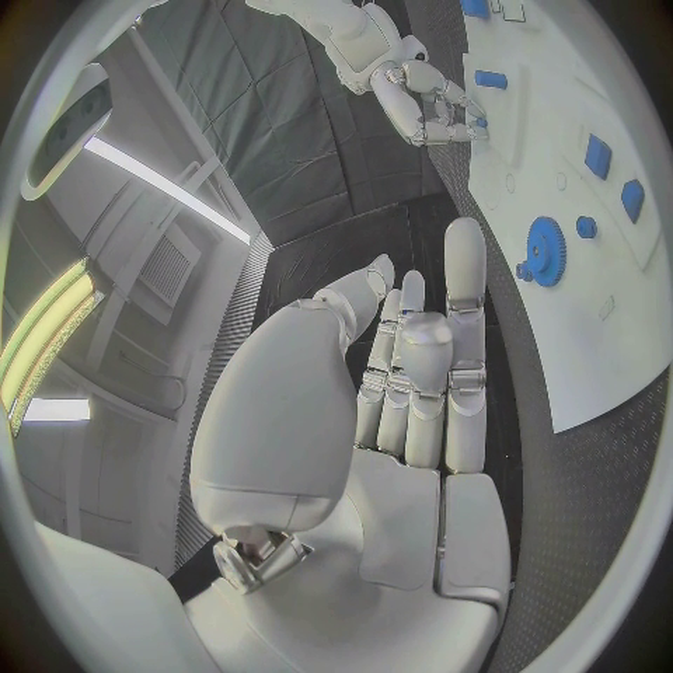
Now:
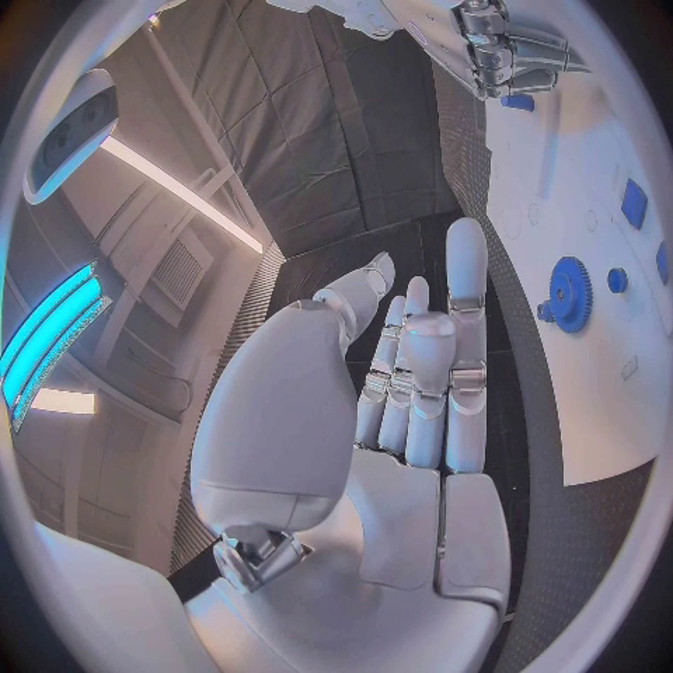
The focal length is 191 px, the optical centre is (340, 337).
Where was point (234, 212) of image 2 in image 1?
[221, 204]
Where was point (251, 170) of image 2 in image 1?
[237, 160]
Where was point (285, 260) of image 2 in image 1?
[273, 248]
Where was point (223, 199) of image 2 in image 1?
[209, 192]
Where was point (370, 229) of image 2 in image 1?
[358, 213]
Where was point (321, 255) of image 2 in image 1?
[310, 242]
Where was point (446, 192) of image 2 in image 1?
[432, 175]
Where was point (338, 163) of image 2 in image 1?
[324, 149]
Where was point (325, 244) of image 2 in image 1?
[314, 231]
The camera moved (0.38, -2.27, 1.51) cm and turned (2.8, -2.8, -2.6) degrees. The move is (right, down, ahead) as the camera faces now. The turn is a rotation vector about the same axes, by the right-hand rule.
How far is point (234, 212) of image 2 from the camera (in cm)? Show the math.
Same point in image 1: (221, 204)
Lens distortion: too large to triangulate
Depth by eye ≈ 218.6 cm
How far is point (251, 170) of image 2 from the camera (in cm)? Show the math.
Same point in image 1: (237, 160)
Lens distortion: too large to triangulate
Depth by eye ≈ 99.0 cm
